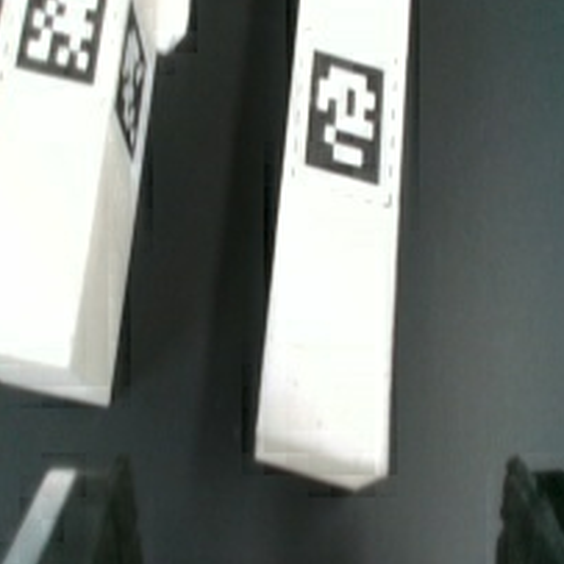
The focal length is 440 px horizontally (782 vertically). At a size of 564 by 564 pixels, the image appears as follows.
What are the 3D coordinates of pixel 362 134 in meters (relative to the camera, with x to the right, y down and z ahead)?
(0.021, -0.022, 0.116)

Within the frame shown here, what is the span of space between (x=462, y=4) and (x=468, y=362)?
77mm

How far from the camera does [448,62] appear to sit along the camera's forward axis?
159 millimetres

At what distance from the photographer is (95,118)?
0.369ft

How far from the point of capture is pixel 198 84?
0.15m

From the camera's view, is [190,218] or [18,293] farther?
[190,218]

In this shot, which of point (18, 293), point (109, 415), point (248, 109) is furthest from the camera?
point (248, 109)

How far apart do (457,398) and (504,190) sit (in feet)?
0.15

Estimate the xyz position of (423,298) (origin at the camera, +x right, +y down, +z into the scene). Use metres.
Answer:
(0.046, 0.003, 0.143)

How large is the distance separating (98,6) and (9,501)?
0.08 metres

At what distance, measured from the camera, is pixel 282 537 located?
12.6 cm

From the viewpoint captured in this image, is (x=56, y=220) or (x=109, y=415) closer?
(x=56, y=220)

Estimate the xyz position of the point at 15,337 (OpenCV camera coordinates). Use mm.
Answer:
(-60, 7, 101)

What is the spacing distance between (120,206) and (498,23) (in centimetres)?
13.9

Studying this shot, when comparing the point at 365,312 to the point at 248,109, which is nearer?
the point at 365,312

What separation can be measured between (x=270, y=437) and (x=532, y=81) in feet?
0.42

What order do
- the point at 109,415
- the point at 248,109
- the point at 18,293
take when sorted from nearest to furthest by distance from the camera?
the point at 18,293 → the point at 109,415 → the point at 248,109

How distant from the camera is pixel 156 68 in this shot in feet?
0.49

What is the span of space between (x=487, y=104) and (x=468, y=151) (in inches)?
0.55

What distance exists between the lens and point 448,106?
15.6 cm

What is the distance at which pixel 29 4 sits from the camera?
116mm

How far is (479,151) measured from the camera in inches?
6.04

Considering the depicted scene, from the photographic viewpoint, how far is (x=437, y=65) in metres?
0.16
